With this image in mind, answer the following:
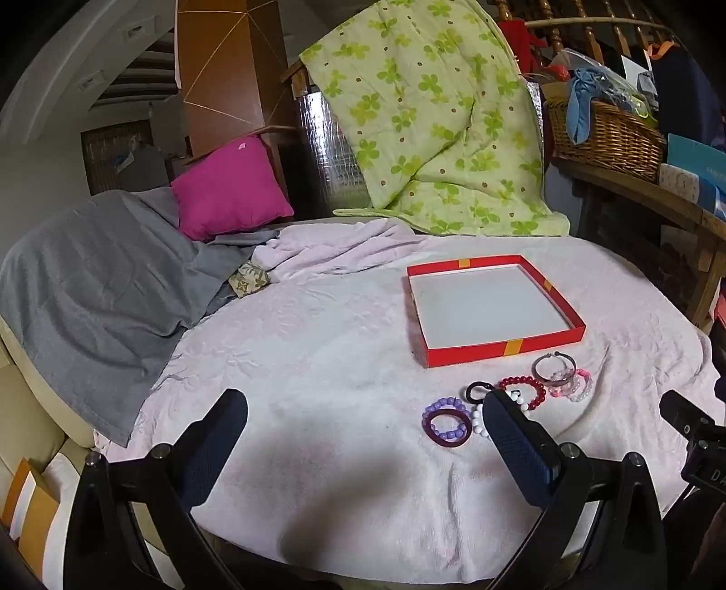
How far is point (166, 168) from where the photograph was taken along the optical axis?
330.6 centimetres

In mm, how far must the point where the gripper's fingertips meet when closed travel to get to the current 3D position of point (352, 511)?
189

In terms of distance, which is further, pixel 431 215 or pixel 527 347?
pixel 431 215

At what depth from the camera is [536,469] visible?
60 millimetres

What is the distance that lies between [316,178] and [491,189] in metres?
0.725

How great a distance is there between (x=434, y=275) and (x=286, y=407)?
397mm

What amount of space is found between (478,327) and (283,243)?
1.951 ft

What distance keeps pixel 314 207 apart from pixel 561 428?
119.1 centimetres

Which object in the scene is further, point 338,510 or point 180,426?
point 180,426

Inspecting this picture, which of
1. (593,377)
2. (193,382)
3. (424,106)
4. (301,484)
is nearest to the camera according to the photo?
(301,484)

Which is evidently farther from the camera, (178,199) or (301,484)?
(178,199)

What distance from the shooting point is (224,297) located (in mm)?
664

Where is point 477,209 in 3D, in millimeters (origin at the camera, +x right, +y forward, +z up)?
(396, 858, 352)

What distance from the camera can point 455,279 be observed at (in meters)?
0.548

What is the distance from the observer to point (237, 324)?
0.560 metres

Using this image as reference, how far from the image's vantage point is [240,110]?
30.60 inches

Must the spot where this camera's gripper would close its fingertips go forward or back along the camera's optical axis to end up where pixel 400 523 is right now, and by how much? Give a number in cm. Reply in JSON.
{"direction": "forward", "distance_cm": 7.6}

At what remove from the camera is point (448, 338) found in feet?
1.331

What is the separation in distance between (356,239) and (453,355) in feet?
1.486

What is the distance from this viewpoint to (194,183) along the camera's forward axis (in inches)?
30.54

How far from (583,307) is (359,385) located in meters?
0.438

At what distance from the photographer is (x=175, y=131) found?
300.4cm

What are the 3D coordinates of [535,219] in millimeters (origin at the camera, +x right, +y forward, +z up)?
(580, 770, 309)

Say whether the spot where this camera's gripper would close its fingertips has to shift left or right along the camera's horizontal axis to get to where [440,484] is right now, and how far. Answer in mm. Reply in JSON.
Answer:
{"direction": "right", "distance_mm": 79}

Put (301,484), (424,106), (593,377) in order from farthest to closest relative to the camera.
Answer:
(424,106), (593,377), (301,484)

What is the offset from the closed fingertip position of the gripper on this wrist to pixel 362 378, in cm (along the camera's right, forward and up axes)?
(0.0, 24.6, -5.8)

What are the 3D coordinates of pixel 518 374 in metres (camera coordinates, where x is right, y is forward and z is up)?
(0.208, 0.325, -0.084)
